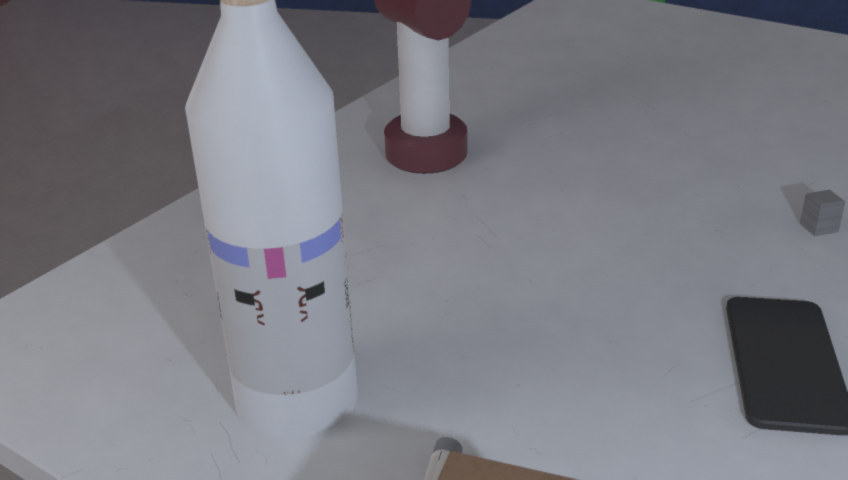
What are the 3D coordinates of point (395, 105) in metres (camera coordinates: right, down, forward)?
(-0.033, -0.156, 1.147)

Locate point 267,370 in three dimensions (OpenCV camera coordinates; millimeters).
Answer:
(-102, 85, 646)

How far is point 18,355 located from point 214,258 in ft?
0.802

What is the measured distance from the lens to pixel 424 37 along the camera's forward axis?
0.940m

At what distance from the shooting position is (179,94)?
9.695ft

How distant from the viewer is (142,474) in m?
0.653

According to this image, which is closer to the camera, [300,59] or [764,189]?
[300,59]

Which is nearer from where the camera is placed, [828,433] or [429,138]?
[828,433]

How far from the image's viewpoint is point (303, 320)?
62.9 cm

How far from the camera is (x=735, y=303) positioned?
2.570ft

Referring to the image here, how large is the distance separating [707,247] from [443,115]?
292 mm

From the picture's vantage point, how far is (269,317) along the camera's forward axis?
2.043 ft

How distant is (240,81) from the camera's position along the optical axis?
1.815 ft

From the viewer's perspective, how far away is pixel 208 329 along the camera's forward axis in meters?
0.787

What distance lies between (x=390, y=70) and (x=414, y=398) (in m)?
2.447

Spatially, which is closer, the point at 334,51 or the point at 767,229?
the point at 767,229

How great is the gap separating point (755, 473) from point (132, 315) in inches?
19.31
